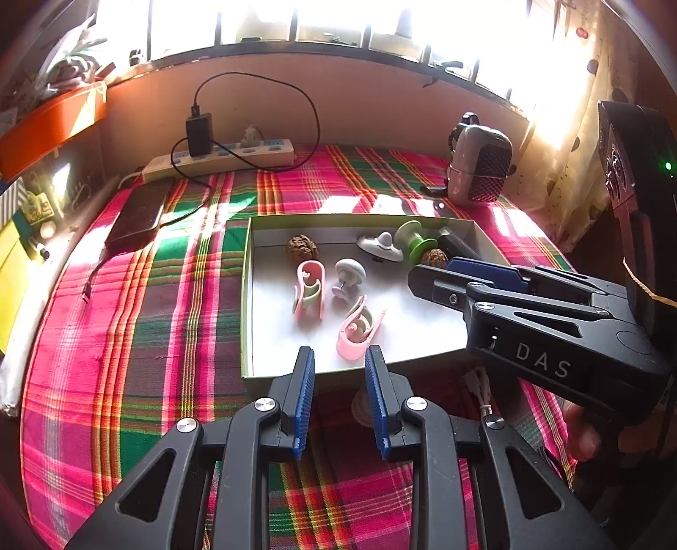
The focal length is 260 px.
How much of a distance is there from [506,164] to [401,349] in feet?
1.155

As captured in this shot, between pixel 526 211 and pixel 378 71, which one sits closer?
pixel 378 71

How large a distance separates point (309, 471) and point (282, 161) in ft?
1.300

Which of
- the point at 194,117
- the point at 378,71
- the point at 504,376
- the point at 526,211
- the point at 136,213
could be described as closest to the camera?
the point at 504,376

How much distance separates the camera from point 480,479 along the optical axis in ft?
0.169

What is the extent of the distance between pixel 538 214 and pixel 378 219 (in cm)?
70.9

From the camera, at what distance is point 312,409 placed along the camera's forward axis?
0.488 ft

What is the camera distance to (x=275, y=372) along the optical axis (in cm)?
16.0

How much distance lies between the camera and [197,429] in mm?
62

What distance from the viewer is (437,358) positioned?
149 mm

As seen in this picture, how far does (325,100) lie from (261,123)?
0.130m

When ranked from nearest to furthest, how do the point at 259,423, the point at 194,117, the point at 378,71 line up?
the point at 259,423
the point at 194,117
the point at 378,71

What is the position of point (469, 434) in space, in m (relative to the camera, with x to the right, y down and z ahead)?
(0.041, 0.046, 0.064)

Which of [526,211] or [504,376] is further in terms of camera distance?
[526,211]

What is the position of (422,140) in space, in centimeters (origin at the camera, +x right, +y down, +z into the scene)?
(19.2, -33.9, 51.0)

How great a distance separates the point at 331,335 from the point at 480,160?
0.315m

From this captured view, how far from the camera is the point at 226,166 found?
34.6 centimetres

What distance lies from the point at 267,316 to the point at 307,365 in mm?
94

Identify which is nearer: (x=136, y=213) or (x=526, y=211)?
(x=136, y=213)

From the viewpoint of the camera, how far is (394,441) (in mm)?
66

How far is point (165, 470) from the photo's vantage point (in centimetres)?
4.7

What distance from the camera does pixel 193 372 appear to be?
15.1 centimetres

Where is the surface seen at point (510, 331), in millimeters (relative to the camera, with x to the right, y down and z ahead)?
(55, 14, 69)
